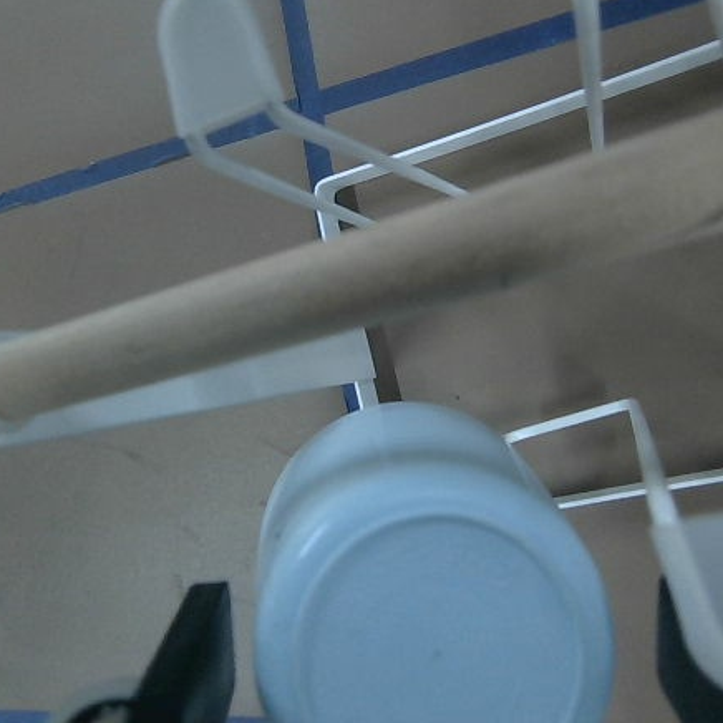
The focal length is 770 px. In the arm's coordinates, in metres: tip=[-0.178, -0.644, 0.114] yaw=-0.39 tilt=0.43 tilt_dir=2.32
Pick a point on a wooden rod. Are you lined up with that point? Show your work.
Wooden rod: at (480, 284)
Where the gripper would land: (441, 608)
Gap right in the image ~ 0.028 m
Gap up in the image ~ 0.059 m
Image right, in the arm's axes = (cos(yaw), sin(yaw)) = (cos(-0.39), sin(-0.39)) = (0.925, -0.380)
Image up, in the arm's axes = (-sin(yaw), cos(yaw)) = (0.380, 0.925)
Move = gap right * image right + gap up * image up = 0.028 * (0.925, -0.380) + 0.059 * (0.380, 0.925) = (0.048, 0.044) m
Goal = tip + move = (-0.178, -0.644) + (0.048, 0.044) = (-0.130, -0.600) m
Distance to move = sqrt(0.048**2 + 0.044**2) = 0.065 m
Lined up (within 0.02 m)? 0.065 >= 0.02, so no
